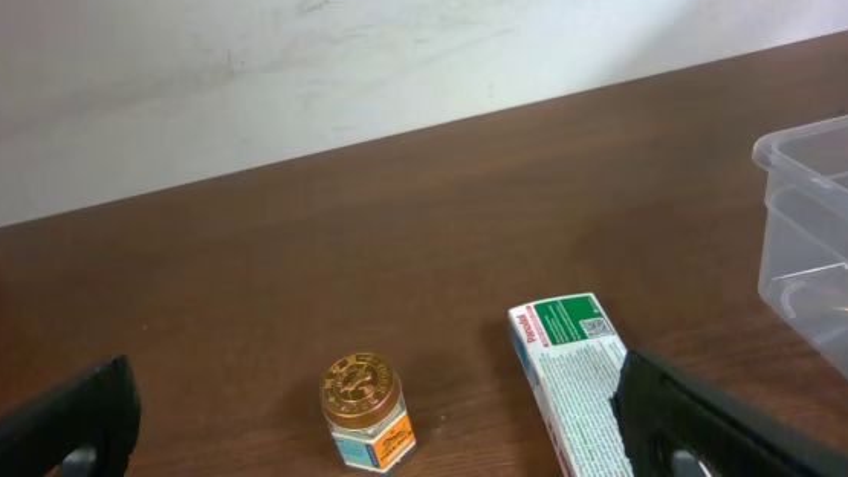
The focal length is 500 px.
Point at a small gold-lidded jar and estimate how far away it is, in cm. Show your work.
Location: (365, 410)
Endpoints: (328, 424), (403, 404)
Span in the image = sqrt((403 - 328)^2 + (424 - 404)^2) = 78 px
Real span ≈ 3.8 cm
Depth = focal length * real span / span in the image = 500 * 3.8 / 78 = 24.4 cm
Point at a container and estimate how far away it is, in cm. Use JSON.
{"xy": [813, 156], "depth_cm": 25.8}
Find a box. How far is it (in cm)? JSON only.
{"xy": [572, 352], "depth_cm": 25.9}
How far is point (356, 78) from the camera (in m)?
0.600
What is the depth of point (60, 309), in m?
0.460
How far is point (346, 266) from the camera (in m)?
0.418
